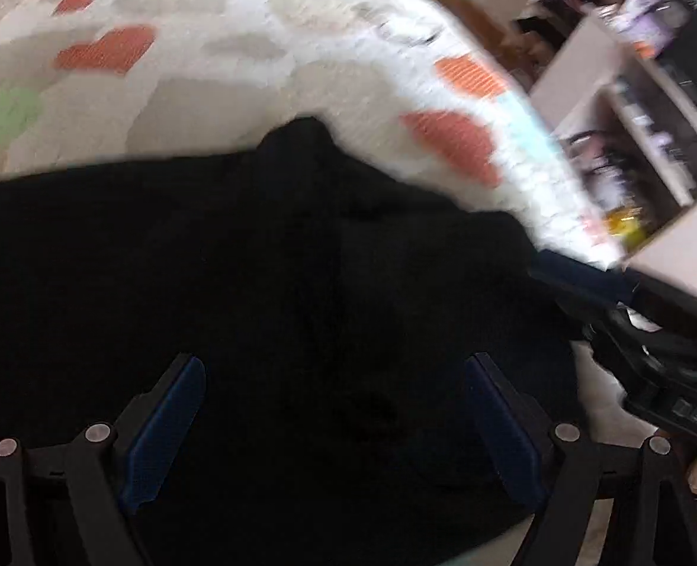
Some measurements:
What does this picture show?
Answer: A gripper with dark blue pads is held over a black piece of cloth on a heart-patterned cover, with another gripper and some cluttered shelves at the right.
From this vantage point, how far off is the black pants at 244,295? Measure in mm.
Answer: 140 millimeters
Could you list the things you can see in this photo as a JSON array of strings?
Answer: ["black cloth item", "heart-patterned fabric cover", "gripper fingers with dark blue pads", "second gripper at the right edge", "pale shelving with assorted items"]
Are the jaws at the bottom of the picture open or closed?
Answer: They are open.
From the camera, how far is the heart-print quilt at 233,47? Measure in mm.
Answer: 245 millimeters
Range to the spot at pixel 585,223? Measure in mm.
Answer: 295 millimeters
